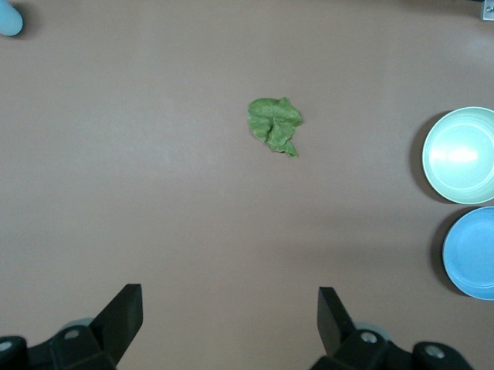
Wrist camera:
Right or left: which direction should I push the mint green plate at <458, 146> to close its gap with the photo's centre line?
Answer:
left
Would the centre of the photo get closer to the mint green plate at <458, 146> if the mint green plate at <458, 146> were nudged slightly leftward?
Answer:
yes
